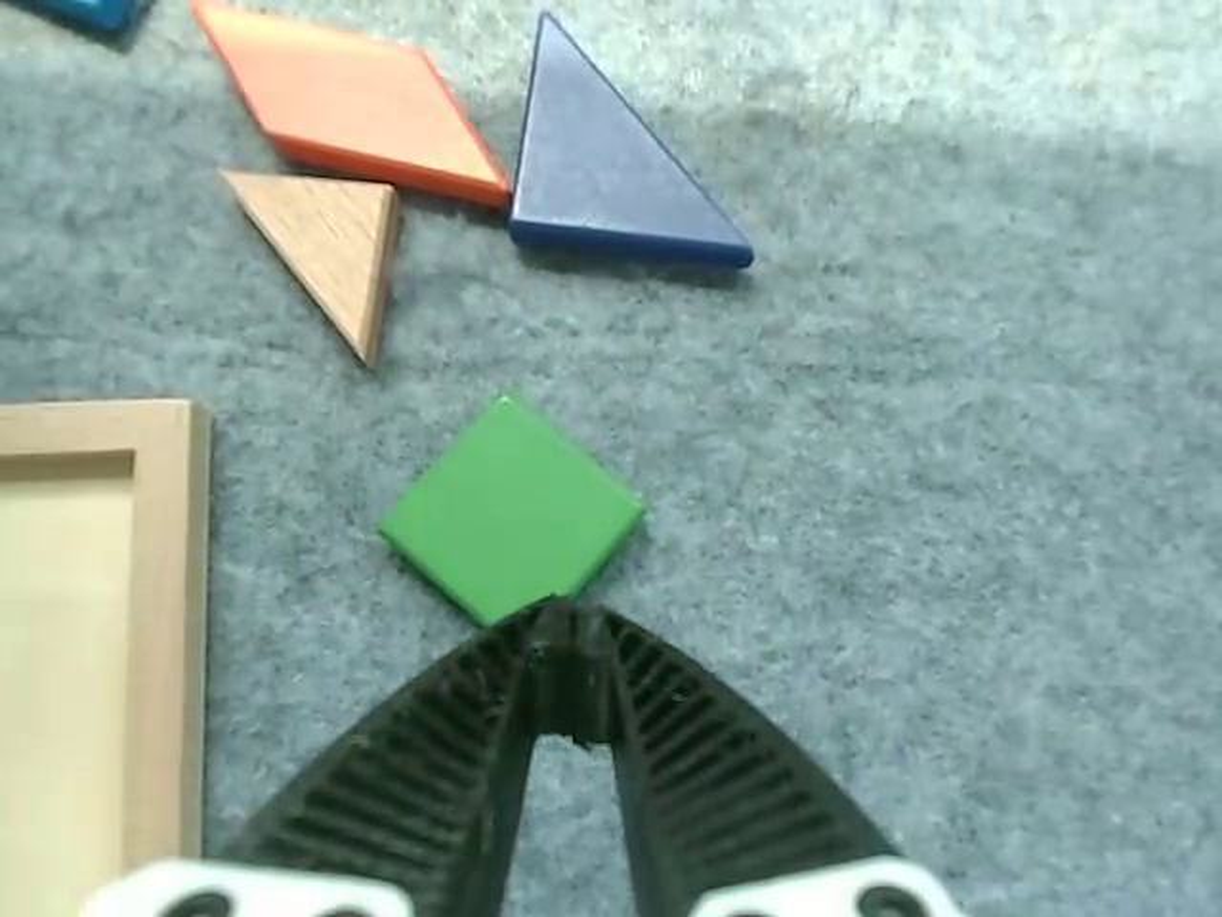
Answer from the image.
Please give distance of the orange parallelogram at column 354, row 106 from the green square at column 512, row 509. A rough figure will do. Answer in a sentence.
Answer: The Euclidean distance from the orange parallelogram to the green square measures 3 inches.
